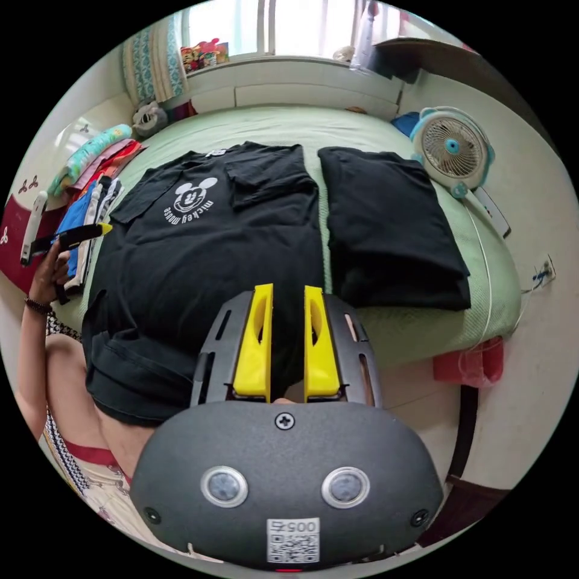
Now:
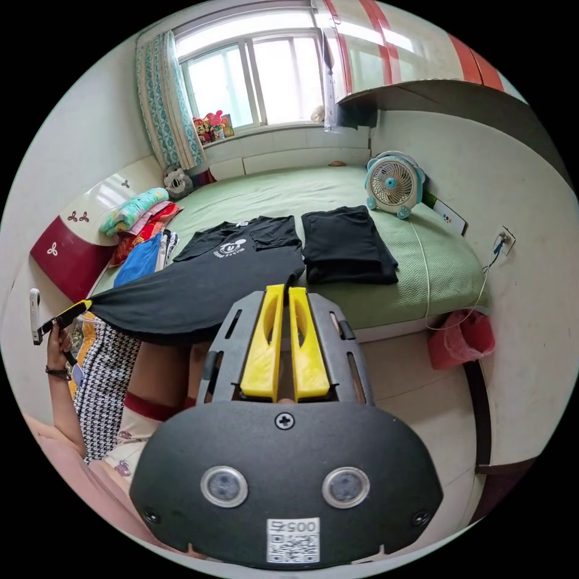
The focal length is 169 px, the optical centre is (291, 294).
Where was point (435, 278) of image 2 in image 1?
[495, 304]
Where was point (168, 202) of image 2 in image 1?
[129, 140]
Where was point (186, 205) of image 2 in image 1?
[151, 143]
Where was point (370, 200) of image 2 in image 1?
[417, 158]
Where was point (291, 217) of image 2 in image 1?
[298, 147]
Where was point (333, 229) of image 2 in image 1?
[384, 184]
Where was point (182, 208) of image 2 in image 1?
[146, 147]
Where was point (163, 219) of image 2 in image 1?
[117, 163]
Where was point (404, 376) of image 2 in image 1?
[405, 387]
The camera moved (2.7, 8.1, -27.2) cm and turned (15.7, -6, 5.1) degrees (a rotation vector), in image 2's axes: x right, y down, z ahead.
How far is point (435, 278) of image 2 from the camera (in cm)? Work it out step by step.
In image 1: (495, 304)
Lens distortion: too large to triangulate
Depth ≈ 42.0 cm
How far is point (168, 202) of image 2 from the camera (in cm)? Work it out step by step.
In image 1: (129, 140)
Lens distortion: too large to triangulate
Depth ≈ 98.3 cm
